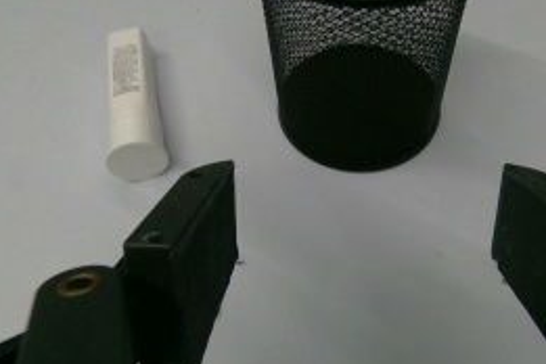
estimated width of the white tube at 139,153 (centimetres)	2
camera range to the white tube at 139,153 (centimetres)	20
